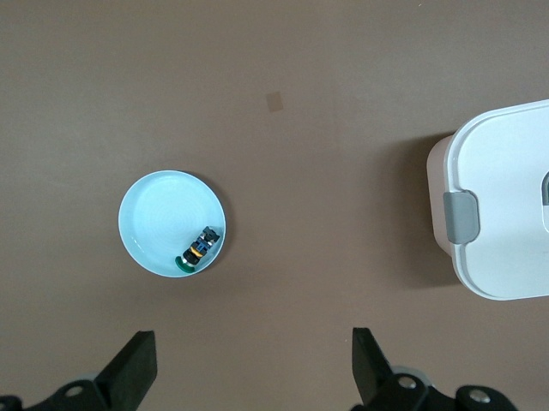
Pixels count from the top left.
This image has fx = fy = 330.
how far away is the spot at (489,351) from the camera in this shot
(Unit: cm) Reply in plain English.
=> The distance between the lens and the spot at (489,351) is 58.1 cm.
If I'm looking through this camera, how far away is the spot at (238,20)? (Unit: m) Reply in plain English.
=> The camera sees the spot at (238,20) at a depth of 0.525 m.
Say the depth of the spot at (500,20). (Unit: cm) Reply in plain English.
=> Measured from the camera, the spot at (500,20) is 50.4 cm away.
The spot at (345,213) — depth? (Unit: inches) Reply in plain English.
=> The camera sees the spot at (345,213) at a depth of 22.1 in.
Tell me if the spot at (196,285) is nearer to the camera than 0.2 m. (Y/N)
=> N
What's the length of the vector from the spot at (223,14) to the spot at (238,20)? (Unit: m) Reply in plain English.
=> The actual distance between the spot at (223,14) and the spot at (238,20) is close to 0.026 m.
